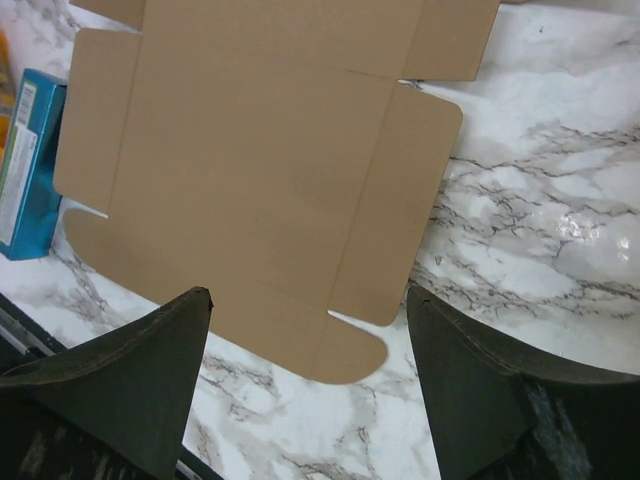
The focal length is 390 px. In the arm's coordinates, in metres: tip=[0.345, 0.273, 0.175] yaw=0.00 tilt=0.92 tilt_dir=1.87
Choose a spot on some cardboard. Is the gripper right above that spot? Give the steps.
Cardboard: at (250, 144)
Spot straight below the gripper: (390, 265)
Error right in the image ≈ -0.117 m
Error up in the image ≈ 0.101 m
Image right, in the arm's axes = (cos(yaw), sin(yaw)) = (cos(0.00), sin(0.00)) = (1.000, 0.000)
Image up, in the arm's axes = (-sin(yaw), cos(yaw)) = (0.000, 1.000)
Move = error right * image right + error up * image up = -0.117 * (1.000, 0.000) + 0.101 * (0.000, 1.000) = (-0.117, 0.101) m
New position = tip + move = (0.345, 0.273) + (-0.117, 0.101) = (0.228, 0.374) m
Distance to move = sqrt((-0.117)^2 + 0.101^2) = 0.155 m
Lined up (within 0.02 m)? 0.155 >= 0.02, so no
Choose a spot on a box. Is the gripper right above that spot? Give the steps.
Box: at (30, 199)
Spot straight below the gripper: (390, 265)
Error right in the image ≈ -0.355 m
Error up in the image ≈ 0.064 m
Image right, in the arm's axes = (cos(yaw), sin(yaw)) = (cos(0.00), sin(0.00)) = (1.000, 0.000)
Image up, in the arm's axes = (-sin(yaw), cos(yaw)) = (0.000, 1.000)
Move = error right * image right + error up * image up = -0.355 * (1.000, 0.000) + 0.064 * (0.000, 1.000) = (-0.355, 0.064) m
New position = tip + move = (0.345, 0.273) + (-0.355, 0.064) = (-0.010, 0.337) m
Distance to move = sqrt((-0.355)^2 + 0.064^2) = 0.361 m
Lined up (within 0.02 m)? 0.361 >= 0.02, so no
